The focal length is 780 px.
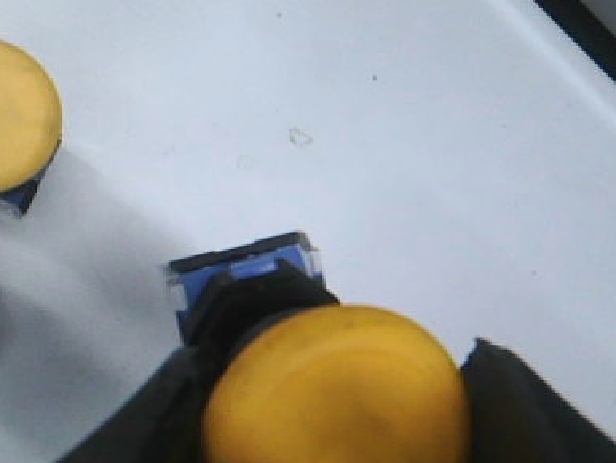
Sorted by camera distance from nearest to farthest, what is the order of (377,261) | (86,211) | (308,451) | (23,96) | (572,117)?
(308,451) → (23,96) → (86,211) → (377,261) → (572,117)

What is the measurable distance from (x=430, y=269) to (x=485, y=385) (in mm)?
212

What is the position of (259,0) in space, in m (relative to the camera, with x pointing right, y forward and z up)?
(-0.018, 0.295, 0.086)

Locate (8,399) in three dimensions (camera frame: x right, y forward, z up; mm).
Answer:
(-95, 257, -54)

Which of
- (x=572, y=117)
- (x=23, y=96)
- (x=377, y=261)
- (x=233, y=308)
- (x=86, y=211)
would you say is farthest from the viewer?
(x=572, y=117)

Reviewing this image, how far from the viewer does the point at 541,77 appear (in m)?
0.336

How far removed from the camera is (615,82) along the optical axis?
0.352m

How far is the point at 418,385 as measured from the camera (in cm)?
10.3

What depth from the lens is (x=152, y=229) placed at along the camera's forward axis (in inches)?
10.87

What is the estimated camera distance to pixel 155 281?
276mm

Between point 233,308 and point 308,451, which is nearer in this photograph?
point 308,451

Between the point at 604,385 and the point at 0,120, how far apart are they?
267 mm

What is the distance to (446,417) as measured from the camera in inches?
4.10

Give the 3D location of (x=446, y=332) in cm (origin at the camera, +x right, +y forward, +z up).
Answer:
(5.5, 31.3, -4.1)

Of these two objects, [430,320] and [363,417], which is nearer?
[363,417]

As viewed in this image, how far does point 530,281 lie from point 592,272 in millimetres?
33

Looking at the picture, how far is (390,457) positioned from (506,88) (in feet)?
0.839

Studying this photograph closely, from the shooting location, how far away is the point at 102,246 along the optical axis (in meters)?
0.270

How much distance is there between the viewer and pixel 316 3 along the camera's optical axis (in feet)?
0.993

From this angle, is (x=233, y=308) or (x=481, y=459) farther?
(x=233, y=308)

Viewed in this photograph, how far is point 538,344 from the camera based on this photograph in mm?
328

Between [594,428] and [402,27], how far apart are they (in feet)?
0.829

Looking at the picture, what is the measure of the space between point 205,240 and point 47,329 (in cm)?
6.0
